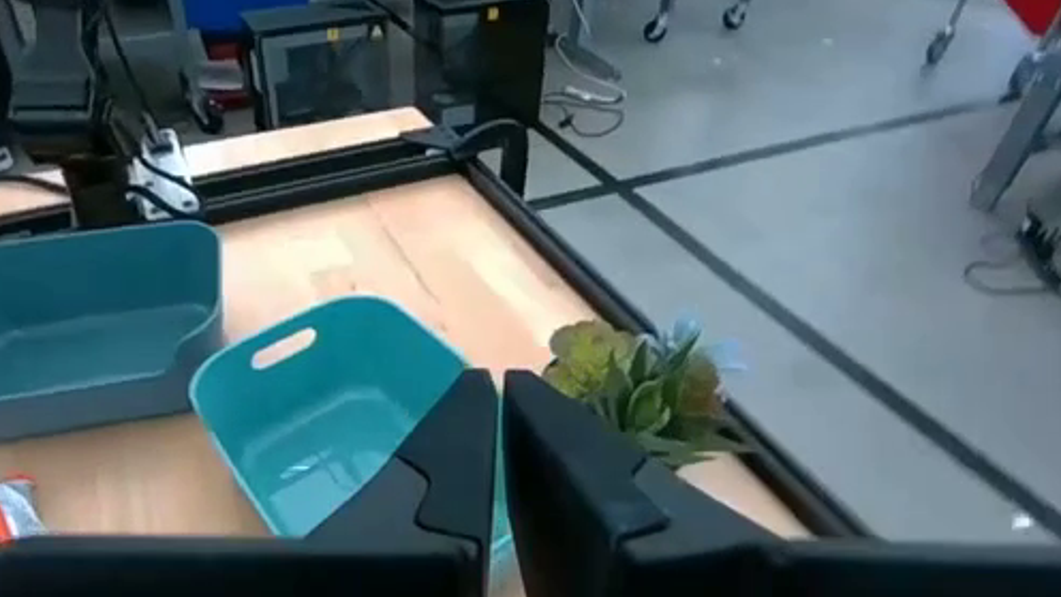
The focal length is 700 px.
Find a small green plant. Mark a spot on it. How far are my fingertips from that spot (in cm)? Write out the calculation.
Where the fingertips would meet: pixel (501, 394), depth ≈ 10.9 cm
Small green plant: pixel (647, 377), depth ≈ 39.4 cm
Forward = object depth - fingertip depth = 39.4 - 10.9 = 28.5 cm
Right of the fingertips ≈ 11.0 cm
Down from the fingertips ≈ 3.9 cm
Total distance = sqrt(forward^2 + right^2 + down^2) = sqrt(28.5^2 + 11.0^2 + 3.9^2) = 30.8 cm
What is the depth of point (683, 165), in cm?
270.9
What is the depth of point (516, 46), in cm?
298.6
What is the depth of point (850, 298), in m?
2.014
